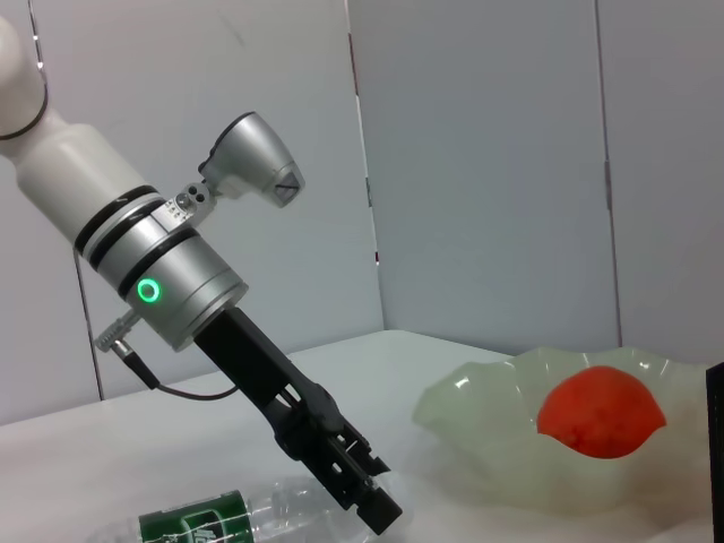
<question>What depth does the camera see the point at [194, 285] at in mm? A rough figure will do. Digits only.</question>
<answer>389</answer>
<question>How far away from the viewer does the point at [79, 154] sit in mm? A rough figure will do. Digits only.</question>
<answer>396</answer>
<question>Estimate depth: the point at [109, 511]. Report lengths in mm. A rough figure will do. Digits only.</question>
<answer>512</answer>
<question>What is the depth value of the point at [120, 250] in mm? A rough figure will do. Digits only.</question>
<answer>387</answer>
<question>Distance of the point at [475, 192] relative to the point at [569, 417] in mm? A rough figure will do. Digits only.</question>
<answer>421</answer>
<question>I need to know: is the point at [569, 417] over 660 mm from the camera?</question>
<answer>no</answer>
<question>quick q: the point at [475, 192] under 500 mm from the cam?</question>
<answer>no</answer>
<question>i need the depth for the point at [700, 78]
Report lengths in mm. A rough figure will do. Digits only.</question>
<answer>575</answer>
